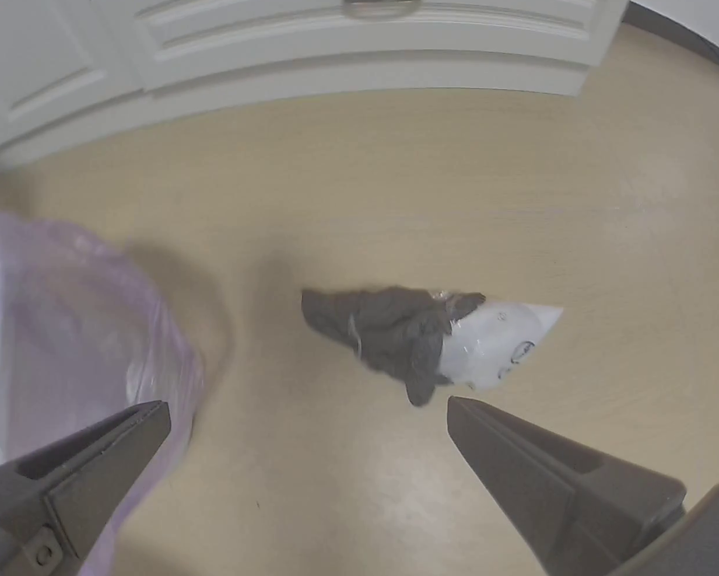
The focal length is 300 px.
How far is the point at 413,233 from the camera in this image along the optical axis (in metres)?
0.37

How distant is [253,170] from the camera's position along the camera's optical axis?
0.40 m

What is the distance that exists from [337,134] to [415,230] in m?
0.20

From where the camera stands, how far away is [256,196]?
38.5 cm

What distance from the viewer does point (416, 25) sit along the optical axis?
33.9cm

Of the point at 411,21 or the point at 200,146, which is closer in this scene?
the point at 411,21

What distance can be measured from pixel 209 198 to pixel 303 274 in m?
0.19

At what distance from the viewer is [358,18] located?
1.066 ft

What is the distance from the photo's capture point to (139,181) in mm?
397

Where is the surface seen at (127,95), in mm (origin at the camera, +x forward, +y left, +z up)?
(363, 398, 336)

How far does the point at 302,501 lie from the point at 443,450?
0.487ft

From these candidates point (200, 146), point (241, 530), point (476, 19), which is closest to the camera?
point (241, 530)

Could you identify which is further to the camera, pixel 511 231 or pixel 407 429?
pixel 511 231

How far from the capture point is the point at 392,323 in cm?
23.1

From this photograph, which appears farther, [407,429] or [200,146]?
[200,146]

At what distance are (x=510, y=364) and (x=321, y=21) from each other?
471 millimetres

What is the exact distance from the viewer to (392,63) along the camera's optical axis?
1.332 ft

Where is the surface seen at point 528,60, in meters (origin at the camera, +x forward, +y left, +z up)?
(0.399, -0.301, 0.361)

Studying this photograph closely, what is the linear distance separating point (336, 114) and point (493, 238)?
0.989 ft

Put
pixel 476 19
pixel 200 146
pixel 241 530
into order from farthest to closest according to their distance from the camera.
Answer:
pixel 200 146 > pixel 476 19 > pixel 241 530

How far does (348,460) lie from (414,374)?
0.14m

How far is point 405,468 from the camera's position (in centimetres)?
28.5

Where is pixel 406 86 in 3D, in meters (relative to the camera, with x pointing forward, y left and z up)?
(0.451, -0.091, 0.337)
